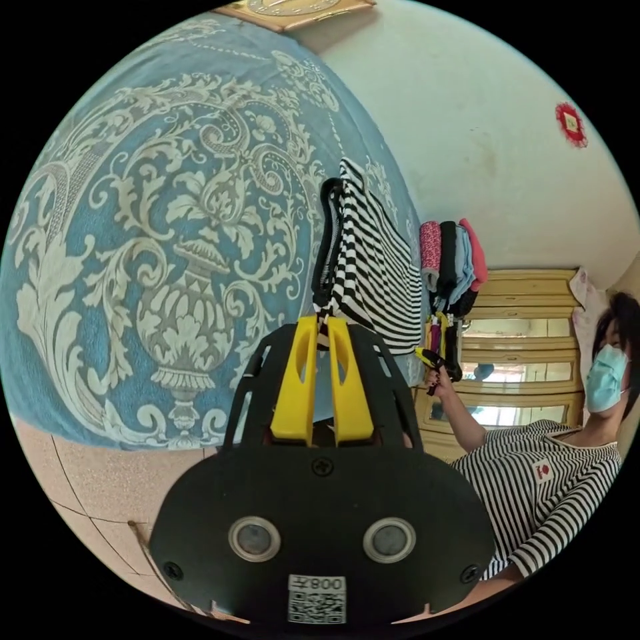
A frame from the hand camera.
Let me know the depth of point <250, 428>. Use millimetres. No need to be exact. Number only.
62

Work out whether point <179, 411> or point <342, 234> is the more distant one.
point <342, 234>

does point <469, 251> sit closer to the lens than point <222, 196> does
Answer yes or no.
No.

